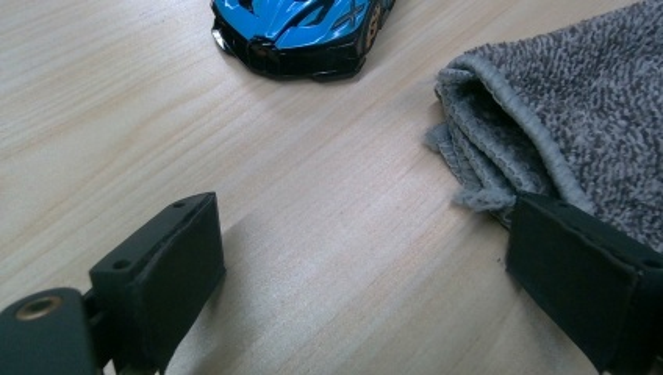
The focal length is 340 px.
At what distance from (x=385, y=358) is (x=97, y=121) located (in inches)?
5.18

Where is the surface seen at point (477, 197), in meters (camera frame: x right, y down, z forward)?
(0.047, 0.003, 0.110)

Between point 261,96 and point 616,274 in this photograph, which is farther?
point 261,96

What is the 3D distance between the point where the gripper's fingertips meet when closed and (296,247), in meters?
0.025

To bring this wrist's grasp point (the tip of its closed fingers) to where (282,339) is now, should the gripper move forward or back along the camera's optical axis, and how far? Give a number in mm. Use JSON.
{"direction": "back", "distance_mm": 20}

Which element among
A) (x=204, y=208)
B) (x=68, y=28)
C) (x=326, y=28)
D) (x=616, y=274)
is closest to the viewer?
(x=616, y=274)

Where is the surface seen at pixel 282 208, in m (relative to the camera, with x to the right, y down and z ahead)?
(-0.016, 0.007, 0.112)

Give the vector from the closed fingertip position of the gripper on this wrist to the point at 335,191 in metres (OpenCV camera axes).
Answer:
(-0.008, -0.006, 0.002)

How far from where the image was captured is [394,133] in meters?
0.127

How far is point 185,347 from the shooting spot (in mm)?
93

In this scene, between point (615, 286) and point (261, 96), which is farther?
point (261, 96)

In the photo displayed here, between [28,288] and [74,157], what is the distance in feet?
0.151

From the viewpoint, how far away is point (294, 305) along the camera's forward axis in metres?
0.098

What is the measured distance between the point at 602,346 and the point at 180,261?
85 millimetres

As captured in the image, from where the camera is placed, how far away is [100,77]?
139 mm

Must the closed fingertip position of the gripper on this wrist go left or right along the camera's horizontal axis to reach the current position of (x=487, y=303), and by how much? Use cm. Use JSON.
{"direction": "right", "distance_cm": 3.6}

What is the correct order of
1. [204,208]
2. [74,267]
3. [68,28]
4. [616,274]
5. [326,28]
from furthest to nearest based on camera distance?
[68,28] → [326,28] → [74,267] → [204,208] → [616,274]

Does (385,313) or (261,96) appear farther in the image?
(261,96)

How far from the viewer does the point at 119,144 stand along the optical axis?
12.4 cm

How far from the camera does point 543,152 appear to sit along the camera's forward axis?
86 millimetres

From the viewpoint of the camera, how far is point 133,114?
13.0 centimetres

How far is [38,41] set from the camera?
0.149 meters

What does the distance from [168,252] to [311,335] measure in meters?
0.048

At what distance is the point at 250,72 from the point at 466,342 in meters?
0.125

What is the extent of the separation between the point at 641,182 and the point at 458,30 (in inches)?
3.80

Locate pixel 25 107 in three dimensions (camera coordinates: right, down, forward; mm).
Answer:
(-119, -32, 131)

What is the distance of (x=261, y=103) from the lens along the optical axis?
0.134 meters
